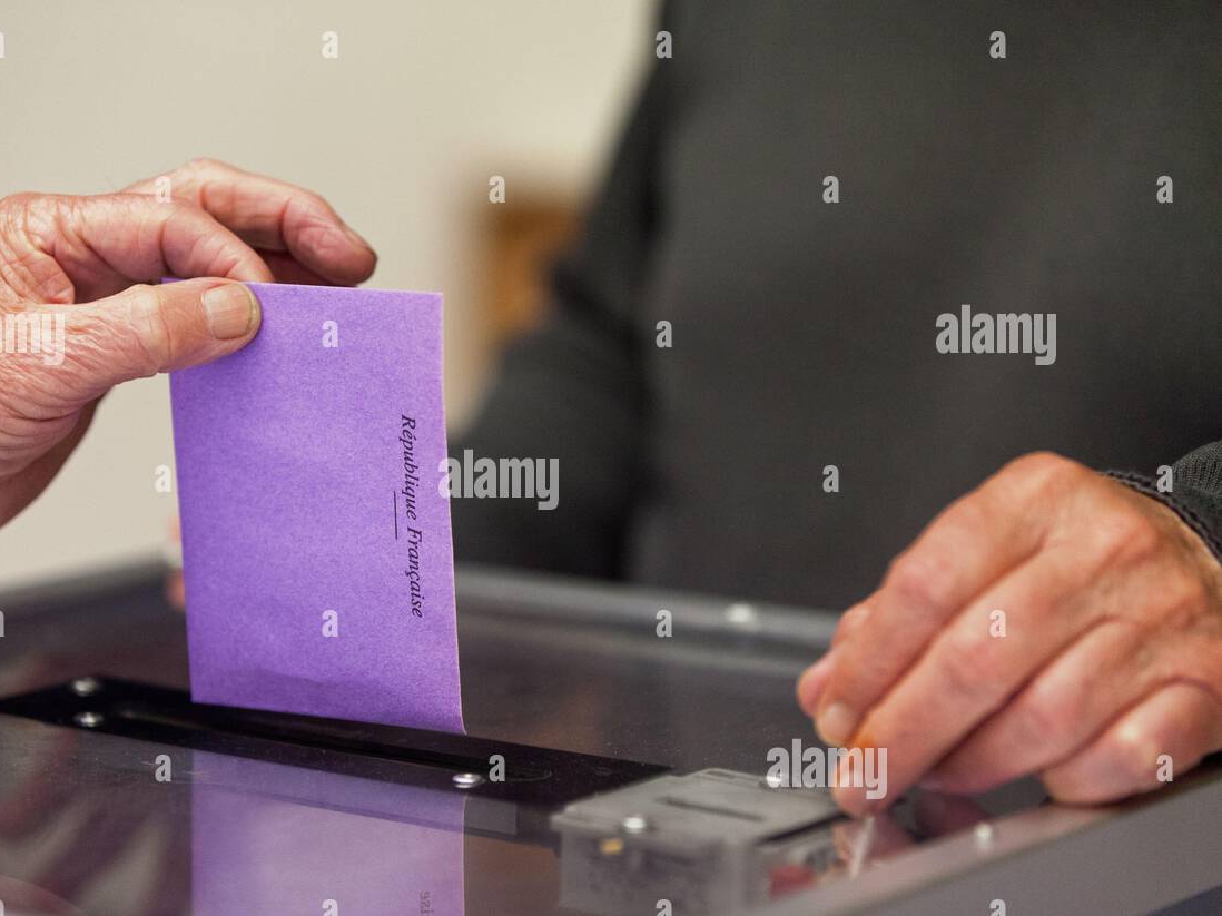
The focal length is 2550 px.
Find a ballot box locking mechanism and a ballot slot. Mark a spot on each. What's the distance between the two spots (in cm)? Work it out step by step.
Ballot box locking mechanism: at (692, 844), depth ≈ 75.4 cm
Ballot slot: at (325, 740), depth ≈ 89.6 cm
Difference across the image ≈ 12.0 cm
Depth difference = 89.6 − 75.4 = 14.2 cm
Distance = √(difference across the image² + depth difference²) = √(12.0² + 14.2²) = 18.6 cm
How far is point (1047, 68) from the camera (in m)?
1.264
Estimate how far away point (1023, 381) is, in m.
1.264
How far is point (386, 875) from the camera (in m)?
0.755
